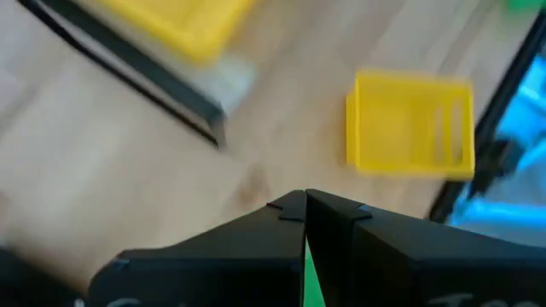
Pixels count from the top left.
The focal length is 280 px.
* **pixel x=266, y=133 observed depth:** 35 cm.
* **true distance pixel x=443, y=220 to pixel x=266, y=133:** 28 cm.
* **distance camera to pixel x=453, y=29:** 41 cm.
* **pixel x=443, y=220 depth value:** 39 cm.
* **pixel x=216, y=79 distance from viewpoint:** 34 cm.
* **pixel x=426, y=139 or pixel x=60, y=138 farther away:** Pixel x=426, y=139.
